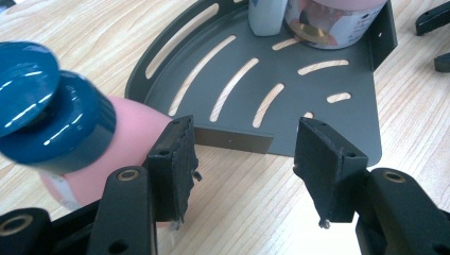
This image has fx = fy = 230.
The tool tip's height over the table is 3.6in.
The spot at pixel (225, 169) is 0.0in above the table.
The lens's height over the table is 7.8in.
